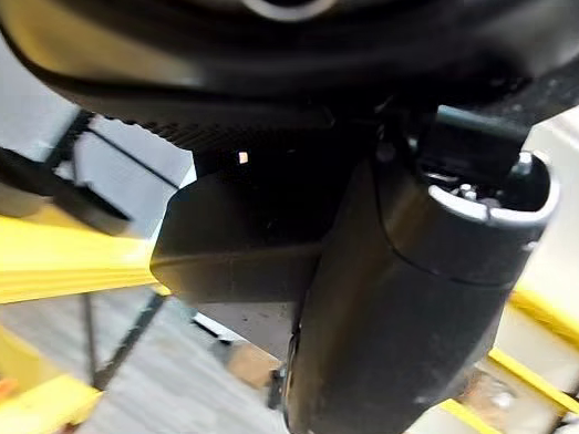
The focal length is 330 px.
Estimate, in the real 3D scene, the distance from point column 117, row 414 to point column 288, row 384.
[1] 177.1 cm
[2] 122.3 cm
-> 2
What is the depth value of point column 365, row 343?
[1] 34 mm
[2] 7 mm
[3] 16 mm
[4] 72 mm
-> 4
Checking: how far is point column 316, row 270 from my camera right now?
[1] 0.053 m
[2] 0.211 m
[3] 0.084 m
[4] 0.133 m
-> 3
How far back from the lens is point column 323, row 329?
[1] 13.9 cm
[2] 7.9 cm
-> 2
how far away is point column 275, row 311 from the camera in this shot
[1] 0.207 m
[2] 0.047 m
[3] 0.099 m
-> 3
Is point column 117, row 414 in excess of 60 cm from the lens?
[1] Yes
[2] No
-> 1
